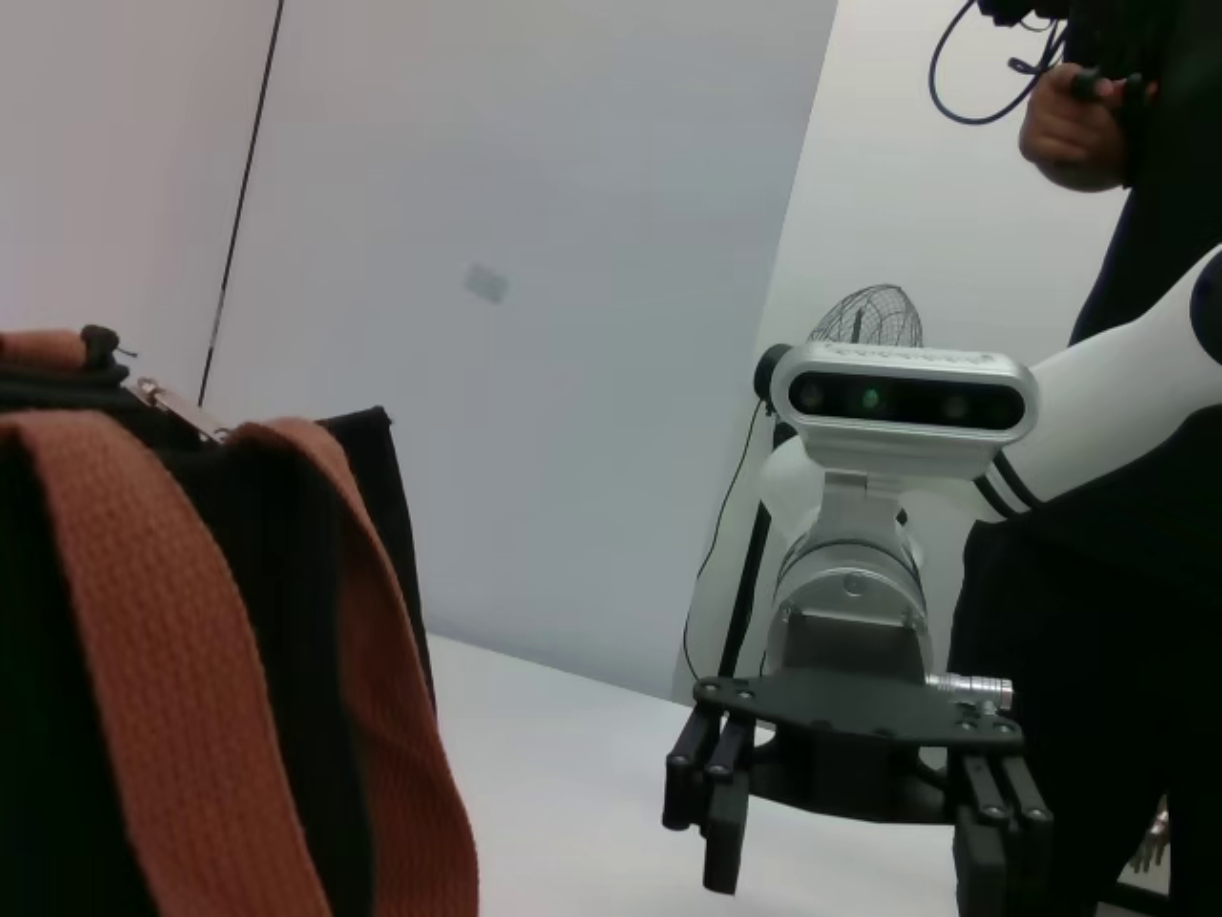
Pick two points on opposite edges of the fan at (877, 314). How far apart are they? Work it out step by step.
Physical size ≈ 18.4 cm
Endpoints: (829, 311), (918, 317)
Size in pixels = √((918 − 829)² + (317 − 311)²) = 89 px
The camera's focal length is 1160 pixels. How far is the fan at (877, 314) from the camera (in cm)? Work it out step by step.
Distance = focal length × physical size / size in pixels = 1160 × 18.4 / 89 = 239.8 cm
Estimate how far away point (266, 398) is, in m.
0.883
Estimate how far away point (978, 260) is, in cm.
242.1
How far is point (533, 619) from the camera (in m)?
0.866
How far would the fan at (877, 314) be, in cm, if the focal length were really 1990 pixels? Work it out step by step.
Distance = focal length × physical size / size in pixels = 1990 × 18.4 / 89 = 411.4 cm
